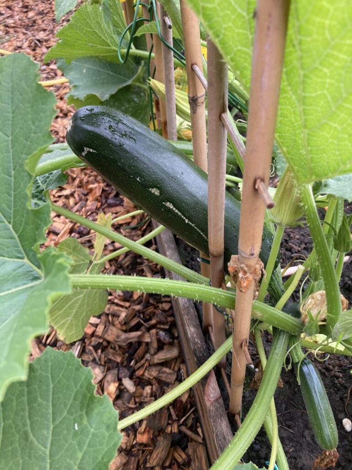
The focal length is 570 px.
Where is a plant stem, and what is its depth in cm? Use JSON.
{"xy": [187, 292], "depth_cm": 62.5}
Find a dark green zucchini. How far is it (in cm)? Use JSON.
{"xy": [152, 175], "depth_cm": 81.2}
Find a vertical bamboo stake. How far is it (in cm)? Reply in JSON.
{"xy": [216, 178], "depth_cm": 62.6}
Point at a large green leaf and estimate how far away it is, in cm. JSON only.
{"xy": [78, 299], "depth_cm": 94.4}
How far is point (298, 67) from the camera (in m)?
0.470
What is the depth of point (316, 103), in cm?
49.0
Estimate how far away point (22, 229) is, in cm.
60.2
